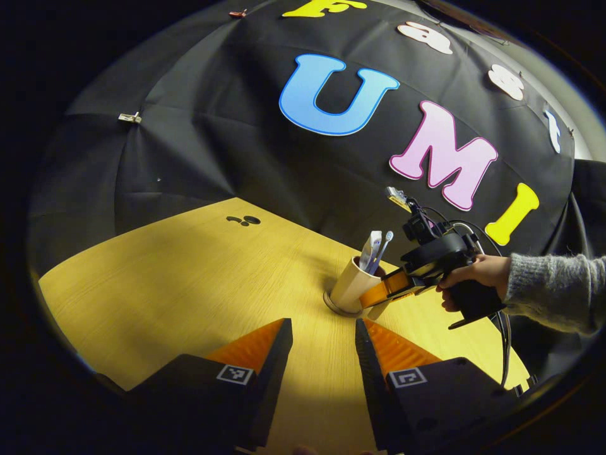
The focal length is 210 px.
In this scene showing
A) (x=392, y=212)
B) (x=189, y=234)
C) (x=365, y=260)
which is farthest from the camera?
(x=392, y=212)

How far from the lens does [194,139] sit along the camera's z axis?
1.916ft

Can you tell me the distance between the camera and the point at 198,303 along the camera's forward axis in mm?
248

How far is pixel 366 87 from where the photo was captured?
448 millimetres

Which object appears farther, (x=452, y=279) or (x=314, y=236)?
(x=314, y=236)

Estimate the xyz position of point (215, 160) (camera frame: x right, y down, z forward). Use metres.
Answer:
(-0.312, -0.263, 0.631)

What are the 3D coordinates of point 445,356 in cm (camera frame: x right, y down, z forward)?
(29.1, 31.4, 26.2)

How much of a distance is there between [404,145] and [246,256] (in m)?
0.548

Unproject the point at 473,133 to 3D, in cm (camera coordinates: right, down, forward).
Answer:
(54.8, -36.6, 41.9)

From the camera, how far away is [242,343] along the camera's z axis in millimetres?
106

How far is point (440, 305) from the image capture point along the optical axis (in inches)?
19.55

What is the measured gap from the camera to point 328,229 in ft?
2.347

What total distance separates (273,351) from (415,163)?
2.037 ft

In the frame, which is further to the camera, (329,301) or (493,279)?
(329,301)

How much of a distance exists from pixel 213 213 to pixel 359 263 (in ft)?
1.394

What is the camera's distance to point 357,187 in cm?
59.9

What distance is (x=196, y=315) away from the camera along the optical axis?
22.6 centimetres

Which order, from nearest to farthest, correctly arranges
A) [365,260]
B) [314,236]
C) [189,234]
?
[365,260] → [189,234] → [314,236]

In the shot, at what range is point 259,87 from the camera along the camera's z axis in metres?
0.504

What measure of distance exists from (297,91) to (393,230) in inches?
24.01

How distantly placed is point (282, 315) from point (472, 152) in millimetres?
749

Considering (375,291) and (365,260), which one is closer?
(375,291)

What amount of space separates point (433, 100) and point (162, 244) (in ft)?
2.750
